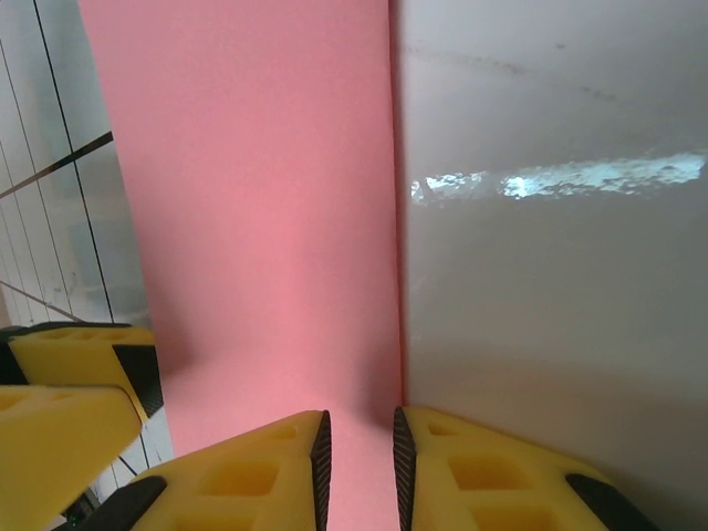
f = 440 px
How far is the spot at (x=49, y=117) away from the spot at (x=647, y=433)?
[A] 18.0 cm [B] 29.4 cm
B
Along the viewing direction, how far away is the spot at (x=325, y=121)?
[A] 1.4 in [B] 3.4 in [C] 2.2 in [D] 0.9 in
B
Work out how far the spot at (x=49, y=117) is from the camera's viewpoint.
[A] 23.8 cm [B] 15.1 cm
A
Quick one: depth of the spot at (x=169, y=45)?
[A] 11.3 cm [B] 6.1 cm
A
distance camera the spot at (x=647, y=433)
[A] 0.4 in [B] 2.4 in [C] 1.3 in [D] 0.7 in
B
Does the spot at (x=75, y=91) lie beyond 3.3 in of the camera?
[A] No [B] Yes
B
